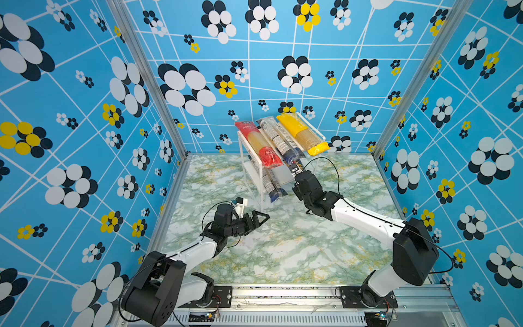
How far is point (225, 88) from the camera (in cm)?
95.4
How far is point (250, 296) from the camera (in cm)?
76.8
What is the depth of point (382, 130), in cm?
113.3
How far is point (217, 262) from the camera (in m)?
0.836
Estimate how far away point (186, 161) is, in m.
1.216
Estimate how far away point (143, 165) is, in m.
0.883
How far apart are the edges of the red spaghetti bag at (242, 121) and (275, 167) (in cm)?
26.2
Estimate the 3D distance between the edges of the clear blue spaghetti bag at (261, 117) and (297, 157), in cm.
26.2
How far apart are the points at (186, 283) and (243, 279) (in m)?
0.290
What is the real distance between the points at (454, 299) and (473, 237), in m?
0.261
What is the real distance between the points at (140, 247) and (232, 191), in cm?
46.9
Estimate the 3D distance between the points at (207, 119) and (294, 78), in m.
0.503
